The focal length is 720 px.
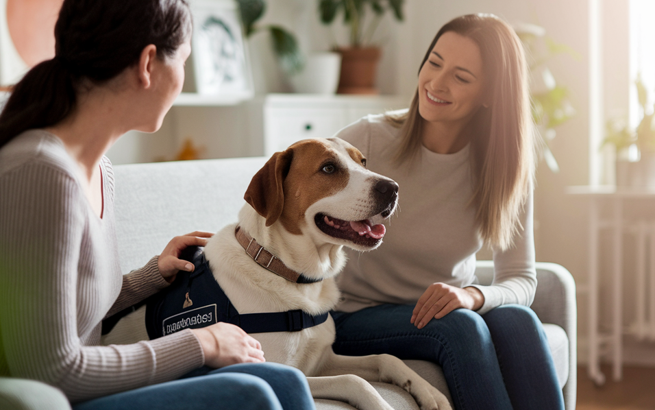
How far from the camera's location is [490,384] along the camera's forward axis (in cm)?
151

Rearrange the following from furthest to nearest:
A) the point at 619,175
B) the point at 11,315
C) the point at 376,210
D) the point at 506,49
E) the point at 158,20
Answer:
the point at 619,175 > the point at 506,49 > the point at 376,210 > the point at 158,20 > the point at 11,315

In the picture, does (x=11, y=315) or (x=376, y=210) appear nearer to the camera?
(x=11, y=315)

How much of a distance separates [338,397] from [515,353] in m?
0.43

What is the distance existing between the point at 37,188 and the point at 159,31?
12.5 inches

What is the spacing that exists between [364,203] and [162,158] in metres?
2.39

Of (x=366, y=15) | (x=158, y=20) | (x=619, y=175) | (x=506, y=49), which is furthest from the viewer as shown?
(x=366, y=15)

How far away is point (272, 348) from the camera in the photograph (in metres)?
1.43

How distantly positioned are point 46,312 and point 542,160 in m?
3.06

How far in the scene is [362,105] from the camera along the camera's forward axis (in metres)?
4.00

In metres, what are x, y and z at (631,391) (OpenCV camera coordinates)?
(1.28, 0.79, 3.09)

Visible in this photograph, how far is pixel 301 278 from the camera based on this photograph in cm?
152

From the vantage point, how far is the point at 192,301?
142 centimetres

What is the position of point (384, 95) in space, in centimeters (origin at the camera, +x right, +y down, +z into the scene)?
(34, -66, 438)

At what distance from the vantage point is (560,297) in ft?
6.75

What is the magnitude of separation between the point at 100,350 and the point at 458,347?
80 centimetres

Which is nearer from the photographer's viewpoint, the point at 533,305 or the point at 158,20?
the point at 158,20

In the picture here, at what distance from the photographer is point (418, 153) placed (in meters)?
1.91

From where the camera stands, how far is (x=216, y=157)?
12.3 ft

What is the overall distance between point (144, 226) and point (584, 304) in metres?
2.53

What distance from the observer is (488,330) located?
164 cm

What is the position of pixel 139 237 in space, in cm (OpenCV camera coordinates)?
(-47, 8, 180)

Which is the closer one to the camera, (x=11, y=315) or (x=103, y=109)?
(x=11, y=315)
